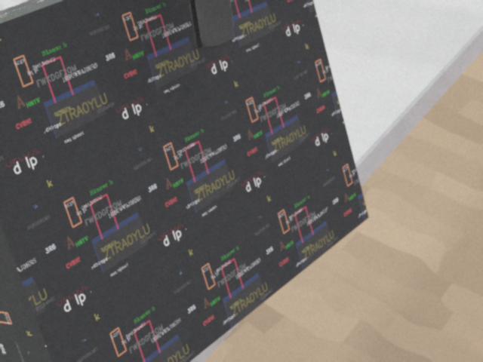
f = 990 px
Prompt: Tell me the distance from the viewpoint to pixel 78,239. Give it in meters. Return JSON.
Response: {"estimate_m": 0.394}

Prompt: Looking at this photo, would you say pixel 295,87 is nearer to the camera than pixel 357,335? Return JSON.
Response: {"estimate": true}

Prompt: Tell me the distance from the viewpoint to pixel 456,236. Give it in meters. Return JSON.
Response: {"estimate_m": 1.440}

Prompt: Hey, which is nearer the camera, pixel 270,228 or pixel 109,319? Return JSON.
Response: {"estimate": "pixel 109,319"}

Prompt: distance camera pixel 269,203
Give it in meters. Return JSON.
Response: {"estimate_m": 0.482}

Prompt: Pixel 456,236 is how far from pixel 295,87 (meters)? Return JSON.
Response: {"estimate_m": 0.992}

